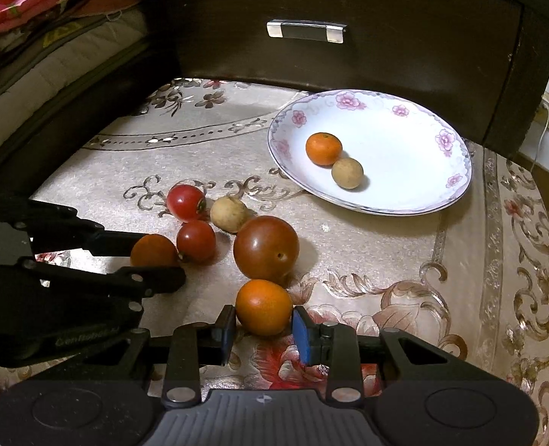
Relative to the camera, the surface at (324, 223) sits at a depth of 20.7 cm.
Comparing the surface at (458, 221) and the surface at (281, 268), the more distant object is the surface at (458, 221).
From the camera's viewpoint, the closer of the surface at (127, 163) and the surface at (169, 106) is the surface at (127, 163).
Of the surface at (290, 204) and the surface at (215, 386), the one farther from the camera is the surface at (290, 204).
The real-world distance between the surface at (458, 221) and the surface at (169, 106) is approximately 37.4 cm.
